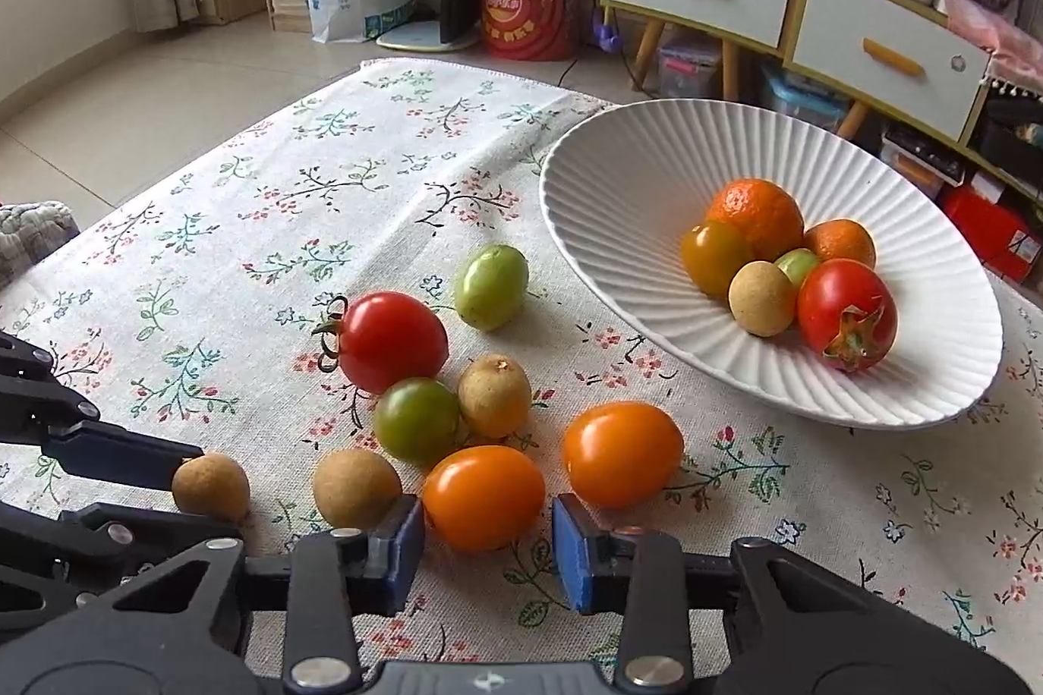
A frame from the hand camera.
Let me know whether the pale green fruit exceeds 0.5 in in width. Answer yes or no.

Yes

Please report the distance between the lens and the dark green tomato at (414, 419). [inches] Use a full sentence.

The camera is 6.7 in from the dark green tomato at (414, 419).

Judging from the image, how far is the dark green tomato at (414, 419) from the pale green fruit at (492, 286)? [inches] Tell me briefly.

Best guess: 2.4 in.

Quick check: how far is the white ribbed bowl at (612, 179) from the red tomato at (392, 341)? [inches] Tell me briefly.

It's about 5.0 in.

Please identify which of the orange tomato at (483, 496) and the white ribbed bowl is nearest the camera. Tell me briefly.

The orange tomato is nearer the lens.

